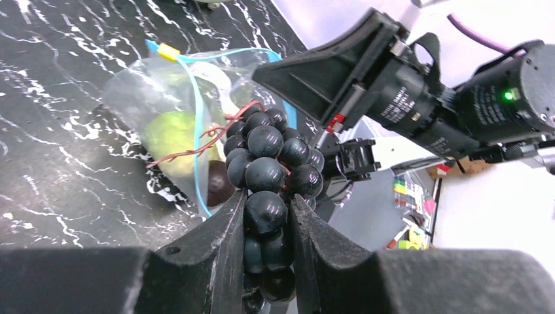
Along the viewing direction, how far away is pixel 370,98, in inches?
9.0 inches
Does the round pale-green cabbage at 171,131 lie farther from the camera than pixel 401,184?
No
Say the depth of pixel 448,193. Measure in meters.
2.882 meters
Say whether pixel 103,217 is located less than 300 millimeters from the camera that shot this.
No
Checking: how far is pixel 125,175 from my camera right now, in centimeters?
40.5 centimeters
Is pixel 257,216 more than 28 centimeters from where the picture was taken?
No
